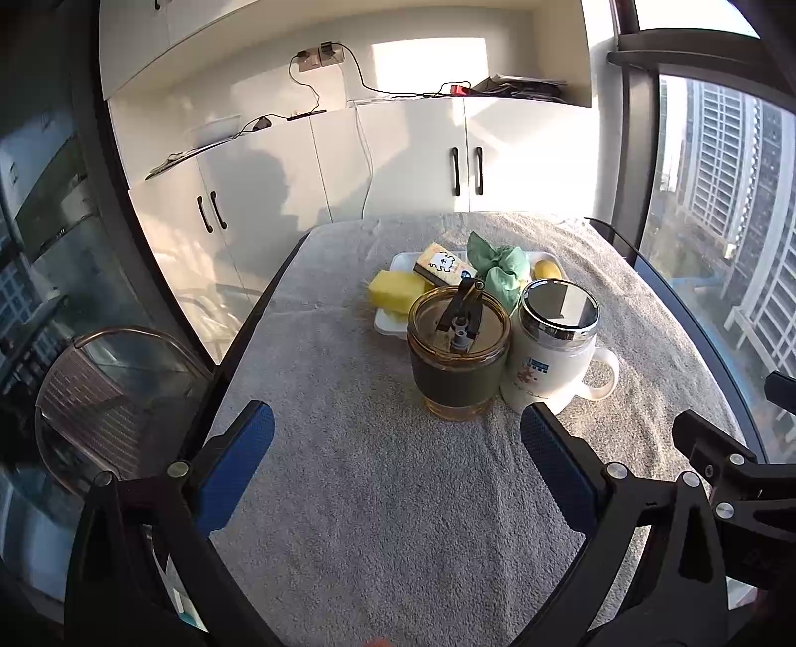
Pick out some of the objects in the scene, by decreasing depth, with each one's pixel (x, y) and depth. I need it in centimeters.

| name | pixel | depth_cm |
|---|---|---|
| white cabinet | [176, 218] | 80.6 |
| white cabinet | [264, 188] | 75.8 |
| white bowl | [215, 131] | 71.3 |
| white cabinet | [388, 158] | 70.0 |
| white cabinet | [539, 157] | 66.1 |
| yellow ball | [544, 269] | 40.6 |
| white tray | [386, 322] | 38.7 |
| yellow sponge | [396, 291] | 38.6 |
| green cloth | [502, 269] | 38.1 |
| amber glass cup | [455, 386] | 24.5 |
| white mug | [554, 322] | 21.9 |

